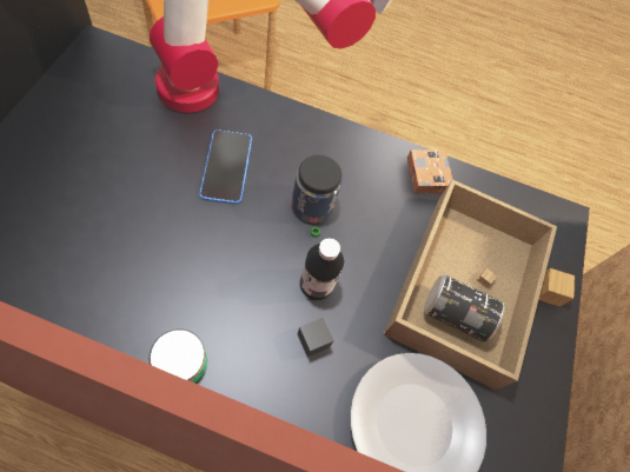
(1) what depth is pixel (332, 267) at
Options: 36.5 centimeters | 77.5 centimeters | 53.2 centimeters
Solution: 77.5 centimeters
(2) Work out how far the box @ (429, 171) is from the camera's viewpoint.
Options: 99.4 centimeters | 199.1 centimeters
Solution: 99.4 centimeters
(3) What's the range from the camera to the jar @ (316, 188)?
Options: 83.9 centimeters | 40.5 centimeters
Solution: 83.9 centimeters
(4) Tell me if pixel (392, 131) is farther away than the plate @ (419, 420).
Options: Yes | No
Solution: Yes
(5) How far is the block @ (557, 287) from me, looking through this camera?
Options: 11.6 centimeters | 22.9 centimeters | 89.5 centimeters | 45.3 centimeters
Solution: 89.5 centimeters
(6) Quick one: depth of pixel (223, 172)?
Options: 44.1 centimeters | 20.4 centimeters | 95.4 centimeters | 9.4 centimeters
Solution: 95.4 centimeters
